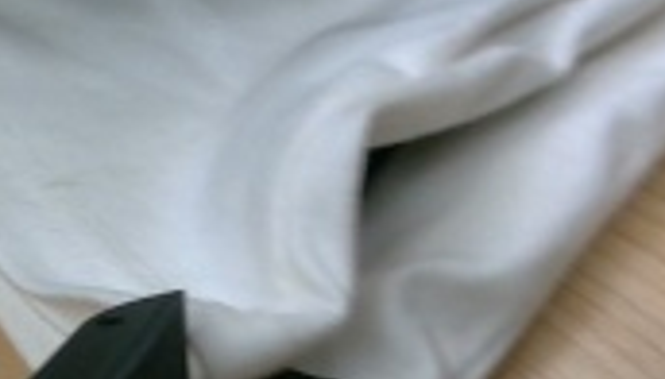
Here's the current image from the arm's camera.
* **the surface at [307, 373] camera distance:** 4 inches
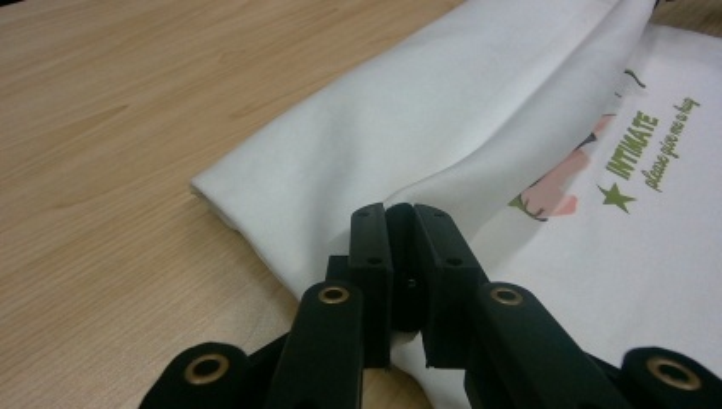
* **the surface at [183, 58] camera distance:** 10 inches
